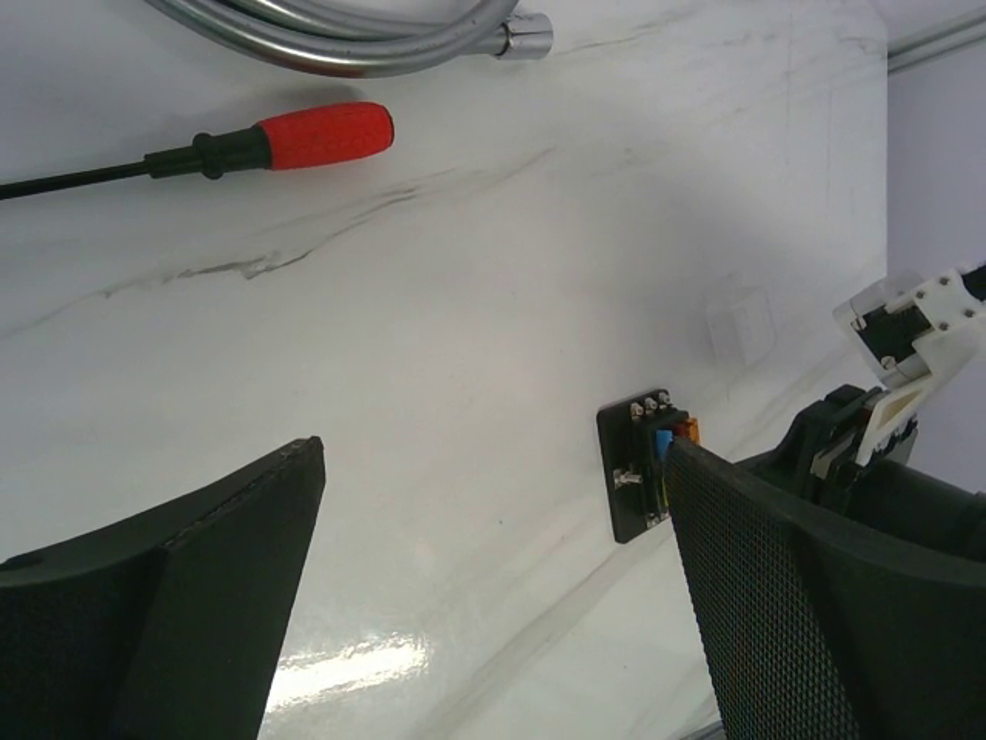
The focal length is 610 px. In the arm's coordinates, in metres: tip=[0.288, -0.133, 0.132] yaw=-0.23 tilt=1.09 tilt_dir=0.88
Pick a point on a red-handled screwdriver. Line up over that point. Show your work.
Red-handled screwdriver: pixel (330, 134)
Spot straight below the gripper: (279, 426)
Gap right in the picture ≈ 0.011 m
Gap up in the picture ≈ 0.117 m
Picture right, in the arm's axes = (cos(yaw), sin(yaw)) = (cos(-0.23), sin(-0.23)) = (0.974, -0.228)
Picture up, in the arm's axes = (-sin(yaw), cos(yaw)) = (0.228, 0.974)
Move = gap right × picture right + gap up × picture up = 0.011 × (0.974, -0.228) + 0.117 × (0.228, 0.974) = (0.037, 0.111) m
Target = tip + move = (0.288, -0.133) + (0.037, 0.111) = (0.325, -0.022) m
Distance to move = √(0.037² + 0.111²) = 0.117 m
Lined up before moving (within 0.02 m)? 0.117 ≥ 0.02, so no
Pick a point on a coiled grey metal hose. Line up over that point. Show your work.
Coiled grey metal hose: pixel (296, 34)
Spot straight below the gripper: (279, 426)
Gap right in the picture ≈ -0.004 m
Gap up in the picture ≈ 0.153 m
Picture right, in the arm's axes = (cos(yaw), sin(yaw)) = (cos(-0.23), sin(-0.23)) = (0.974, -0.228)
Picture up, in the arm's axes = (-sin(yaw), cos(yaw)) = (0.228, 0.974)
Move = gap right × picture right + gap up × picture up = -0.004 × (0.974, -0.228) + 0.153 × (0.228, 0.974) = (0.031, 0.150) m
Target = tip + move = (0.288, -0.133) + (0.031, 0.150) = (0.319, 0.017) m
Distance to move = √(0.031² + 0.150²) = 0.153 m
Lined up before moving (within 0.02 m)? 0.153 ≥ 0.02, so no
